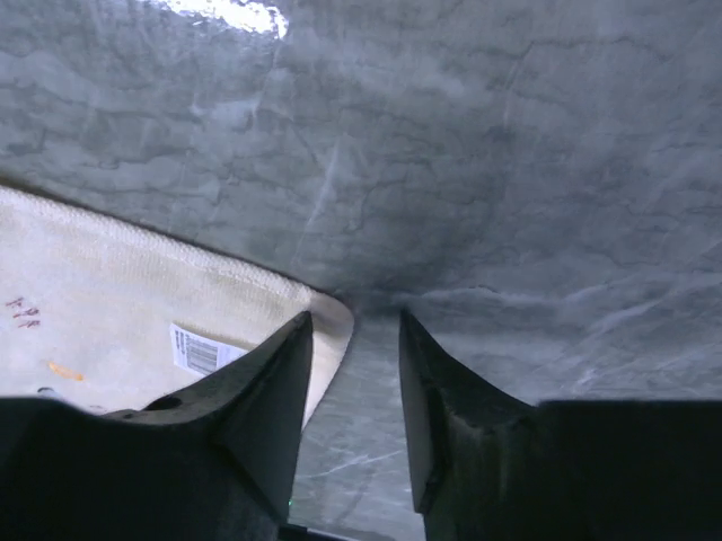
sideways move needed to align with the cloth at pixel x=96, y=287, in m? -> left by 0.096 m
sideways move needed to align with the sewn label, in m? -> left by 0.063 m
